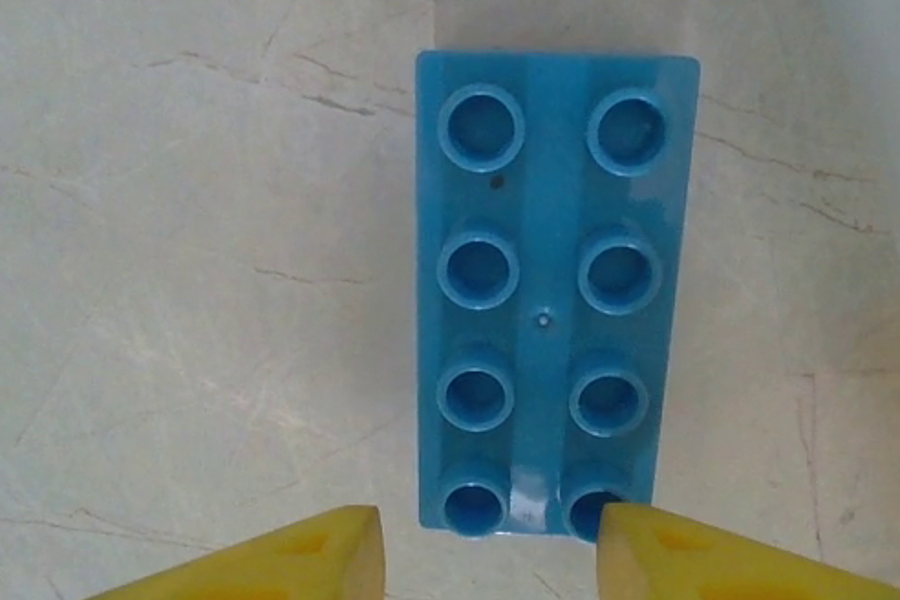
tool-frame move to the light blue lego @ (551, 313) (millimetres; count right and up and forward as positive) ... [8, 28, 10]
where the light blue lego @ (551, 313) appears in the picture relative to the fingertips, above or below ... above
